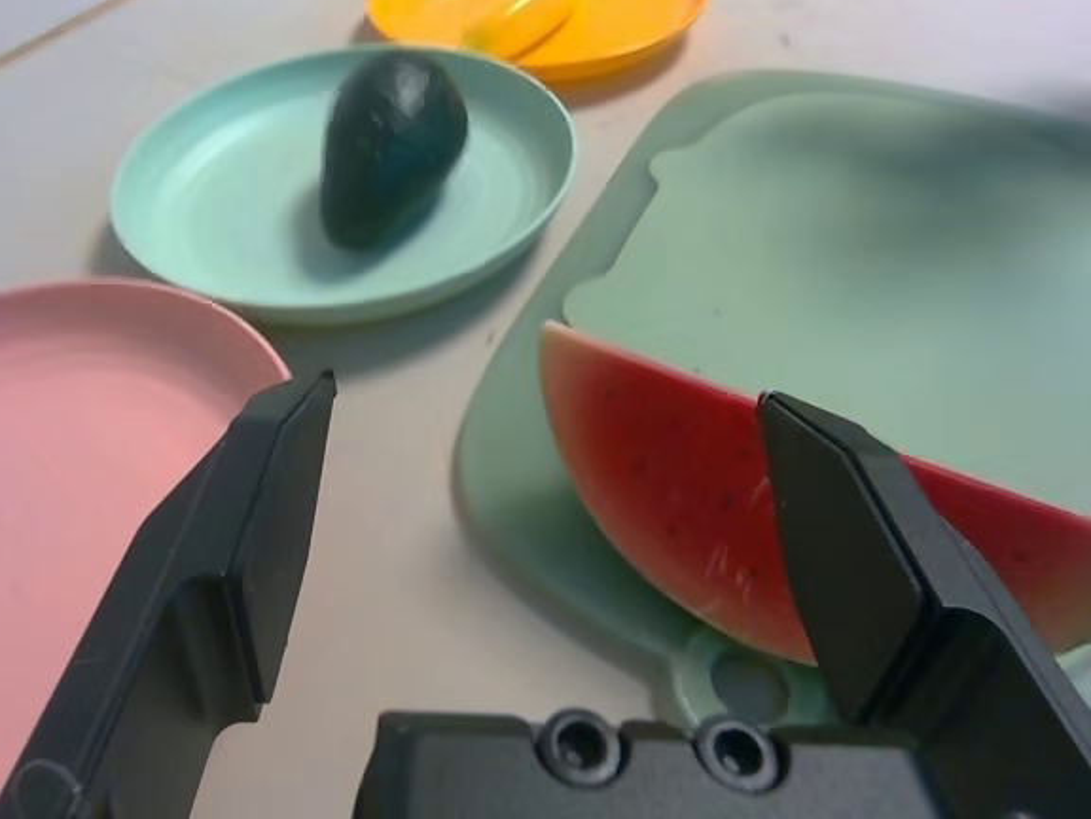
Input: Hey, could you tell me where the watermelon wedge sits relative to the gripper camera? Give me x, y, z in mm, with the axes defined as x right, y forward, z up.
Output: (41, 173, -18)
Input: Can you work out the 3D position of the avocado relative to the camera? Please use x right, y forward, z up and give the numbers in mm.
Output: (-33, 297, 97)
